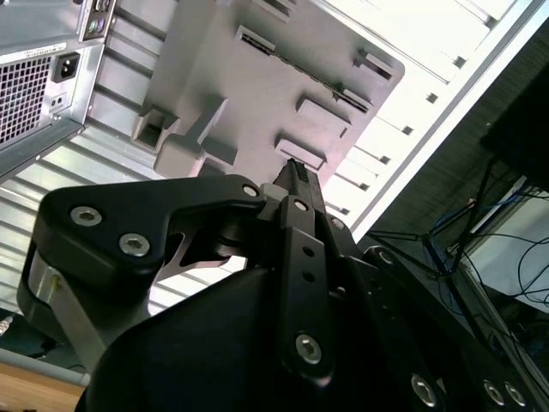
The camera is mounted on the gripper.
Need depth of pixel (531, 290) from the camera. Answer in a sentence.
Answer:
Pixel (531, 290) is at a depth of 140 cm.
In this image, which is closer: pixel (94, 259) or pixel (465, 221)? Answer in a sentence.
Answer:
Between pixel (94, 259) and pixel (465, 221), the one more in the foreground is pixel (94, 259).
Would you say pixel (527, 80) or pixel (355, 33) is farther from the camera? Answer in a sentence.
Answer:
Of pixel (527, 80) and pixel (355, 33), the more remote from the camera is pixel (527, 80).
